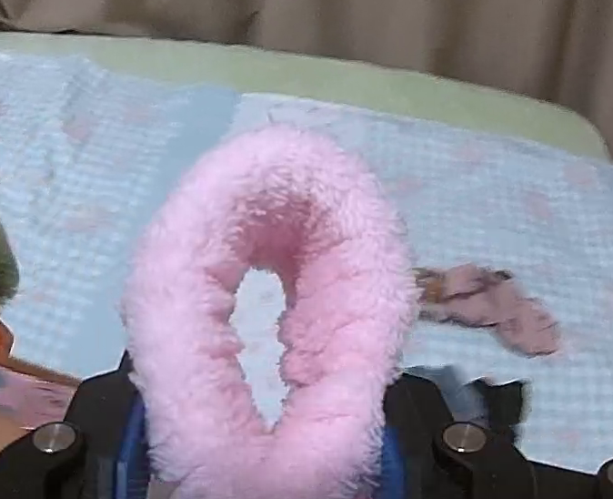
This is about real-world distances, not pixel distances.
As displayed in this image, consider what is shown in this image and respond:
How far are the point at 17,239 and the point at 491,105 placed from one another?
0.581 metres

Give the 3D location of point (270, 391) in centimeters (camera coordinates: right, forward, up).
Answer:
(-2.5, 40.5, -10.5)

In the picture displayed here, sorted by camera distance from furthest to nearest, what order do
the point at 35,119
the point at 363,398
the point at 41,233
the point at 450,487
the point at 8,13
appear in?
the point at 8,13
the point at 35,119
the point at 41,233
the point at 363,398
the point at 450,487

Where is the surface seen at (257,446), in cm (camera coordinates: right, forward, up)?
(-0.8, 9.5, -3.5)

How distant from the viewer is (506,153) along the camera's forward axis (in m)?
0.600

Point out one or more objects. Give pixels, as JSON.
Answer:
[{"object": "pink fluffy ring", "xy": [271, 324]}]

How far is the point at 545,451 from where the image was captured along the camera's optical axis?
381 mm

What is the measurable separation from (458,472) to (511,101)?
27.70 inches

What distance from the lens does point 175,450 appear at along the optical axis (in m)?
0.092

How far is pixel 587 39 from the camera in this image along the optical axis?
683mm

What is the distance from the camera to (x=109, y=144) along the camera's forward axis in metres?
0.561

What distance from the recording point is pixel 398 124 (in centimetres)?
61.8

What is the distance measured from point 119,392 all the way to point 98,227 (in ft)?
1.400

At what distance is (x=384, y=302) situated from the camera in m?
0.108

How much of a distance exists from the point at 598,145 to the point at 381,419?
68.9cm

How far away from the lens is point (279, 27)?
2.416 ft

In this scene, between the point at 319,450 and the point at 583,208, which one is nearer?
the point at 319,450

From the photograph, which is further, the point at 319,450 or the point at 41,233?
the point at 41,233
